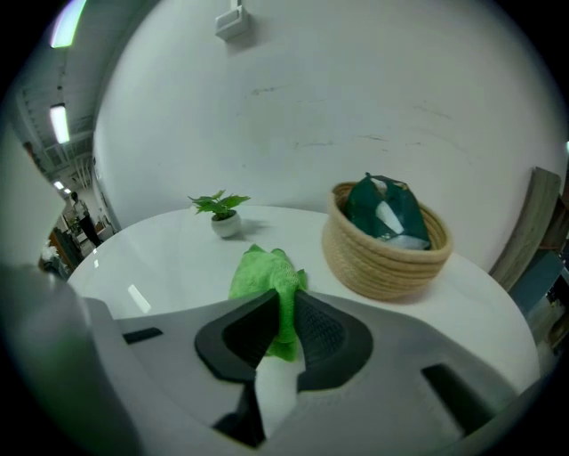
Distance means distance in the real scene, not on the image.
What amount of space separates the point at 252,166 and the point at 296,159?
0.130 meters

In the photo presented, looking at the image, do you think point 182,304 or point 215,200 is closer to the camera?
point 182,304

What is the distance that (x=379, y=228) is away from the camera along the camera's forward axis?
14.3 cm

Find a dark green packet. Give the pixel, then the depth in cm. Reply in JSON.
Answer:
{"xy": [387, 209], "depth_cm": 14.4}

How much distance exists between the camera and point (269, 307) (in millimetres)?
90

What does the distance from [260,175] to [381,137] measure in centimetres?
32.1

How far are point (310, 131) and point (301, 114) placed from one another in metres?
0.046

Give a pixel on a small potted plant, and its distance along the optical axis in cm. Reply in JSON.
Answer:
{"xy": [220, 209], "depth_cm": 23.1}

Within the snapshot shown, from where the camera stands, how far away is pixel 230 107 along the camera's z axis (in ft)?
0.931

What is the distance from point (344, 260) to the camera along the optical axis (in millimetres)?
138

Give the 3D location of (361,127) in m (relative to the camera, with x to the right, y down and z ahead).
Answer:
(0.166, -0.213, 0.234)

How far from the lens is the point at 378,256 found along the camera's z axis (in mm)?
96

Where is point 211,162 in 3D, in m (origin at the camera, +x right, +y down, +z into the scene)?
(-0.248, -0.205, 0.387)

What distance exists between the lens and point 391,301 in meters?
0.120

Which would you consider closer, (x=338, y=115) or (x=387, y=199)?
(x=387, y=199)

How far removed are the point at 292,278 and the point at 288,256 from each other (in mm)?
96

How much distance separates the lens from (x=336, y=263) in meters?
0.157

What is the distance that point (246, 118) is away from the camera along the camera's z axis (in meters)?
0.291

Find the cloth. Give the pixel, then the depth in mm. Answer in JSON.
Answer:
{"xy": [262, 277], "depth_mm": 112}

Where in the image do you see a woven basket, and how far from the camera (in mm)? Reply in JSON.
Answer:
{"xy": [387, 250], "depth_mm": 89}

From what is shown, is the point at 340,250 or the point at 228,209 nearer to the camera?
the point at 340,250
